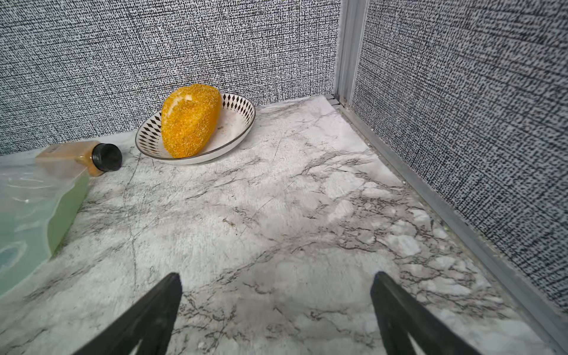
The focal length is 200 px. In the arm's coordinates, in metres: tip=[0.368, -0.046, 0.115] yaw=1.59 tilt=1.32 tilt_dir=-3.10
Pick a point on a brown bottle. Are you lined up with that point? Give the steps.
Brown bottle: at (99, 156)
Going straight down, the gripper lands at: (289, 340)
Gap right in the image ≈ -0.278 m
Gap up in the image ≈ 0.203 m
Image right, in the arm's axes = (cos(yaw), sin(yaw)) = (cos(1.59), sin(1.59)) = (-0.019, 1.000)
Image up, in the arm's axes = (-sin(yaw), cos(yaw)) = (-1.000, -0.019)
Move = gap right × image right + gap up × image up = -0.278 × (-0.019, 1.000) + 0.203 × (-1.000, -0.019) = (-0.198, -0.282) m
Goal = tip + move = (0.368, -0.046) + (-0.198, -0.282) = (0.170, -0.328) m
Distance to move = √((-0.198)² + (-0.282)²) = 0.345 m
Lined up (within 0.02 m)? 0.345 ≥ 0.02, so no
